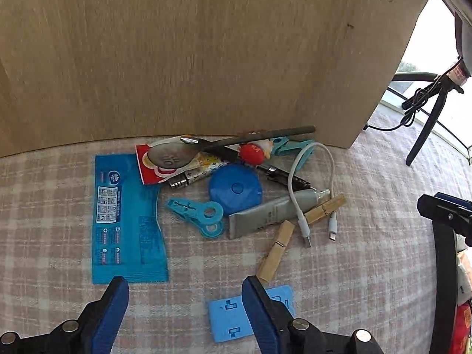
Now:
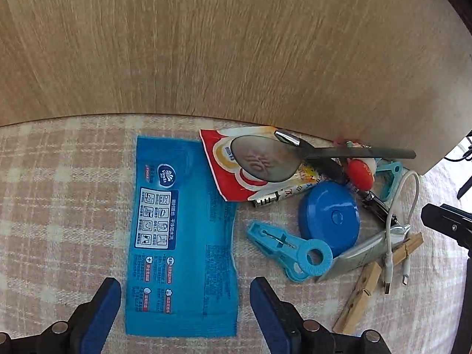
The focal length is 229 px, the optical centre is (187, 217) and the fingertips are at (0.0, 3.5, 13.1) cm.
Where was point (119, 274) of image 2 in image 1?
[87, 242]
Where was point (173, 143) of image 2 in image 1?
[118, 156]
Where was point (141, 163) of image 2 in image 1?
[98, 171]
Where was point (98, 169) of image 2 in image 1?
[73, 179]
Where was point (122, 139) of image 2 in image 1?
[87, 158]
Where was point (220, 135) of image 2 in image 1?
[149, 147]
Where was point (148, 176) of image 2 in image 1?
[103, 179]
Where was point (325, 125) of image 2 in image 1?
[233, 125]
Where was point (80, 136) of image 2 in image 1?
[61, 159]
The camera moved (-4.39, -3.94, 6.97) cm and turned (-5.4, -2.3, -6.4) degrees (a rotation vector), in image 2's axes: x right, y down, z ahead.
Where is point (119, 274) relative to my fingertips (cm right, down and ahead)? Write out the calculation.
In image 1: (87, 242)
Lens distortion: small
With the camera's turn undone = (87, 242) rotated by (5.4, 2.3, 6.4) degrees = (97, 210)
Disparity in y = 210 - 274 = -64 px
Pixels from centre = 210 - 217 = -7 px
Depth = (focal length · move down - pixels from centre · move ahead) / disparity = (229 · (-3.94) - (-7) · 6.97) / (-64) = (-902.26 - (-48.79)) / (-64) = -853.47 / (-64) = 13.3 cm
Right of the camera ≈ -4.2 cm
Down from the camera ≈ 3.5 cm
From the fingertips = (right, down, depth) - fingertips = (-4.2, 3.5, 13.3) - (0.0, 3.5, 13.1) = (-4.2, 0.0, 0.2) cm
If I closed now, would that point be between the fingertips? maybe
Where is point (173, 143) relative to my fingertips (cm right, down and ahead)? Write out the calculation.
In image 1: (118, 156)
Lens distortion: too large to triangulate
Estimated depth ≈ 13.9 cm
Right of the camera ≈ -0.9 cm
Down from the camera ≈ -4.7 cm
From the fingertips = (right, down, depth) - fingertips = (-0.9, -4.7, 13.9) - (0.0, 3.5, 13.1) = (-0.9, -8.2, 0.8) cm
If I closed now, would that point be between the fingertips? no
